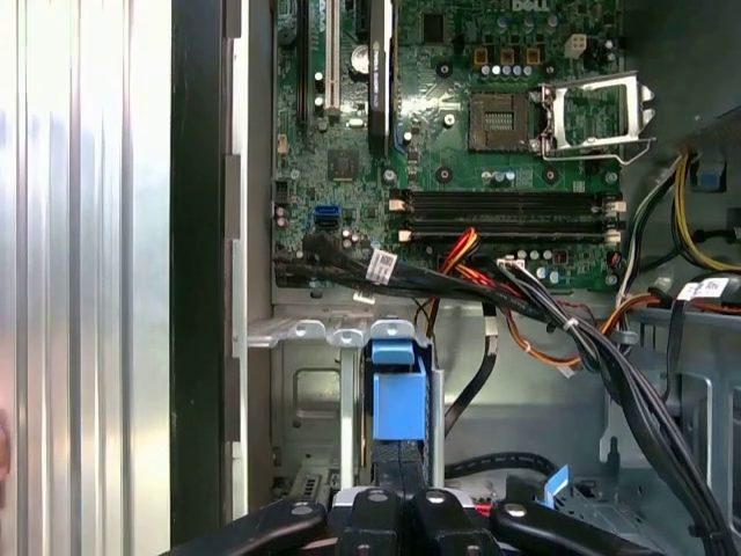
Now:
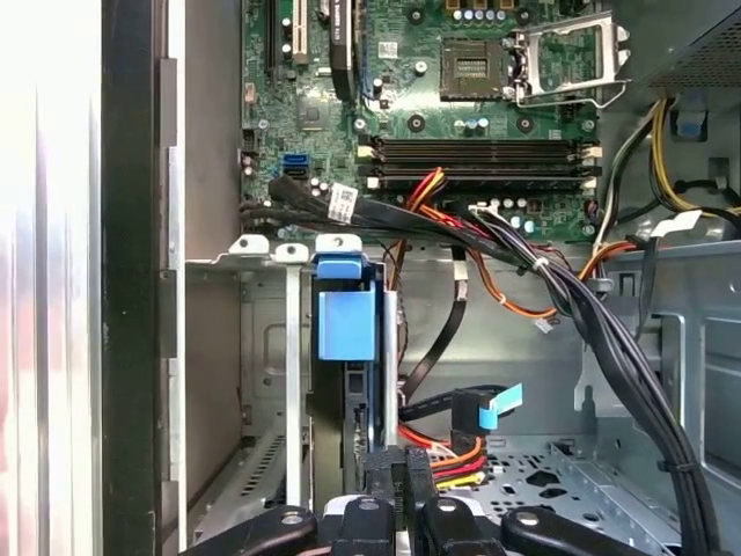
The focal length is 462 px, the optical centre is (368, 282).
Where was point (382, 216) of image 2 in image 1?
[419, 278]
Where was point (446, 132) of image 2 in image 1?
[473, 183]
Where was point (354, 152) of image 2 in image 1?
[384, 202]
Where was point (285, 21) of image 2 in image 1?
[317, 75]
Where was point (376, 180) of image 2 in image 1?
[408, 233]
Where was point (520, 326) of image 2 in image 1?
[542, 368]
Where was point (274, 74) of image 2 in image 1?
[306, 126]
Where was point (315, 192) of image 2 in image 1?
[346, 244]
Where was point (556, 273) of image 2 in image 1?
[585, 333]
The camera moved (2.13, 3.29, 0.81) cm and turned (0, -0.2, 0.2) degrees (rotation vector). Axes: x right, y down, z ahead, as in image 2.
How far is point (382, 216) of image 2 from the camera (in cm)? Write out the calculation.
Same point in image 1: (419, 278)
Lens distortion: small
Corrected for the turn = (419, 278) rotated by (0, 0.2, -0.2) degrees = (421, 278)
Parallax in y = 278 - 216 = 62 px
Pixels from centre = 278 - 282 = -4 px
Depth = (focal length × move down - pixels from centre × move ahead) / parallax = (462 × 3.29 - (-4) × 0.81) / 62 = (1519.98 - (-3.24)) / 62 = 1523.22 / 62 = 24.6 cm
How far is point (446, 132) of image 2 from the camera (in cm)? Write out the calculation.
Same point in image 1: (473, 183)
Lens distortion: small
Corrected for the turn = (473, 183) rotated by (0, 0.2, -0.2) degrees = (474, 183)
Parallax in y = 183 - 132 = 51 px
Pixels from centre = 183 - 282 = -99 px
Depth = (focal length × move down - pixels from centre × move ahead) / parallax = (462 × 3.29 - (-99) × 0.81) / 51 = (1519.98 - (-80.19)) / 51 = 1600.17 / 51 = 31.4 cm
